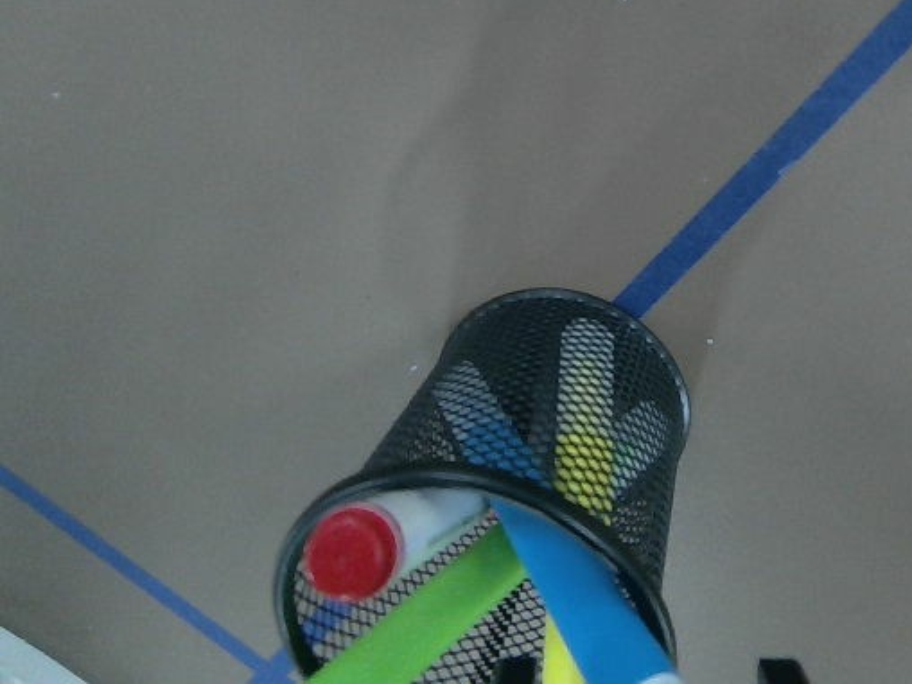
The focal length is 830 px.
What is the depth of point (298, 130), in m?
0.250
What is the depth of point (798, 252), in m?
0.232
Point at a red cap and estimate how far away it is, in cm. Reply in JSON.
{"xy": [352, 544], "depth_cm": 13.7}
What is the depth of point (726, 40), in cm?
21.6
